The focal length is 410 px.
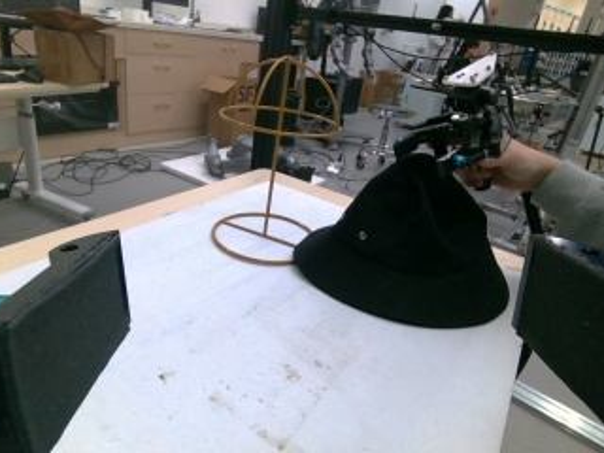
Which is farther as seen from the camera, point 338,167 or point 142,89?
point 338,167

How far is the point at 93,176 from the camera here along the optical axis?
7.719ft

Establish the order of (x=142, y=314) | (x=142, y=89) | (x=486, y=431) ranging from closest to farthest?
(x=486, y=431) → (x=142, y=314) → (x=142, y=89)

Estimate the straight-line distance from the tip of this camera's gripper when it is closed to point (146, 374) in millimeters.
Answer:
303

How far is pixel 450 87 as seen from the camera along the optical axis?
51.7 centimetres

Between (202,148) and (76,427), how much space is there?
3019 millimetres

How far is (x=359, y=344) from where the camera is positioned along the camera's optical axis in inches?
17.15

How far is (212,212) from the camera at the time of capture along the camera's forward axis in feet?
2.229

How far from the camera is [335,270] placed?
53.0cm

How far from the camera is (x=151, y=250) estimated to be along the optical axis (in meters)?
0.540

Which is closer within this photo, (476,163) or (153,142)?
(476,163)

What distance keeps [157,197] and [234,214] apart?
168.9cm

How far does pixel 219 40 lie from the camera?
318.0 centimetres

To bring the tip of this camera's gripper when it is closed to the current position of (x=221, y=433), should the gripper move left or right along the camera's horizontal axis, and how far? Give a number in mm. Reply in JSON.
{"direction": "left", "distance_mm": 66}

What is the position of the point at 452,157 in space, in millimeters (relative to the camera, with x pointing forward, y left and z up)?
(518, -185, 85)

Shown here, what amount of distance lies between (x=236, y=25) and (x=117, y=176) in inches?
77.17

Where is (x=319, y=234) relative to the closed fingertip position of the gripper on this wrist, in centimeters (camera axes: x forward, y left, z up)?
(48.0, -2.2, -0.5)

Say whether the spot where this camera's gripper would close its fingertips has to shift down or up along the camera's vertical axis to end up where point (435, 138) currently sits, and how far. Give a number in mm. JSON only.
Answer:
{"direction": "up", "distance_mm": 124}

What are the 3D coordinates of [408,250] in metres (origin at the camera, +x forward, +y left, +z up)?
(0.516, -0.131, -0.029)

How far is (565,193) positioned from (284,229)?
0.388 m

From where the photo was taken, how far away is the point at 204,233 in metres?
0.607

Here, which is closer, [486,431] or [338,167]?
[486,431]

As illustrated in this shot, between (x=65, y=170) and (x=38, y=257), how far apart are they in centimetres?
220.1

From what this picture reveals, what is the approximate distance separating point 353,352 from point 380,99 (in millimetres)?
4519

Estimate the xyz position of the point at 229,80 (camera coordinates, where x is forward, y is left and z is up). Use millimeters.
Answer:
(3202, 575, 1154)

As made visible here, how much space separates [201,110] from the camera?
328.4 cm

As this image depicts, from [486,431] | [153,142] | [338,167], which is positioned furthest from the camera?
[338,167]
